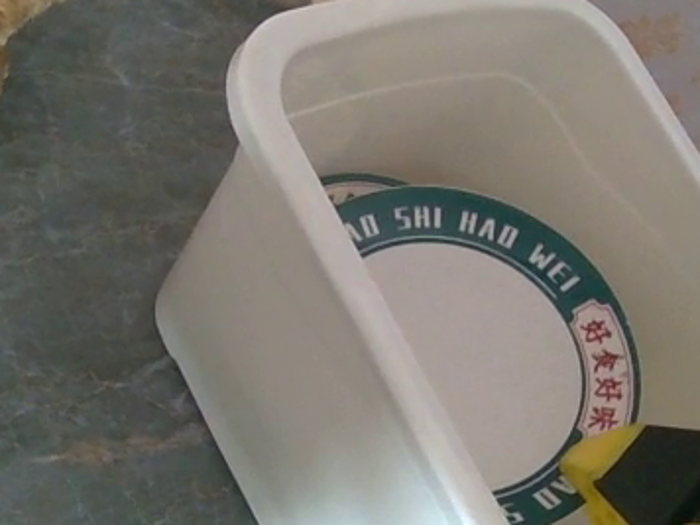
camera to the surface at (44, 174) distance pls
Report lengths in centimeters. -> Roughly 39.2 cm.
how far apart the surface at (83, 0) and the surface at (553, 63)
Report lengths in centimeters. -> Straight line: 26.4 cm.
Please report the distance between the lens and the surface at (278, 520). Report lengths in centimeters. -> 34.2 cm or so.
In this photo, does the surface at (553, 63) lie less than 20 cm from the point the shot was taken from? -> No
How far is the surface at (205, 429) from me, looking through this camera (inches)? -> About 14.8 in from the camera.
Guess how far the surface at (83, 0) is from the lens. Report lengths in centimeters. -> Roughly 44.8 cm from the viewpoint.
